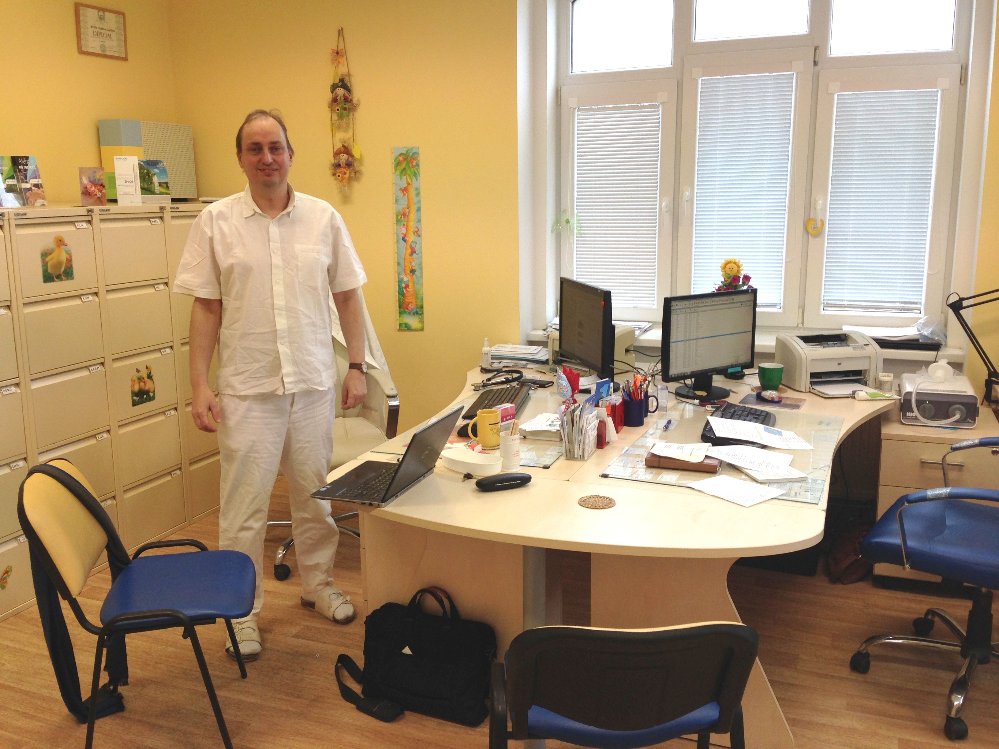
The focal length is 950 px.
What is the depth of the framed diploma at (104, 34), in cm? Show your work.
Endpoints: (76, 3), (126, 59)
Real span ≈ 37.8 cm
Span in pixels = √((126 - 76)² + (59 - 3)²) = 75 px
Depth = focal length × real span / span in pixels = 950 × 37.8 / 75 = 478.8 cm
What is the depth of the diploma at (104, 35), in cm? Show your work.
Endpoints: (76, 3), (127, 59)
Real span ≈ 37.8 cm
Span in pixels = √((127 - 76)² + (59 - 3)²) = 76 px
Depth = focal length × real span / span in pixels = 950 × 37.8 / 76 = 472.5 cm
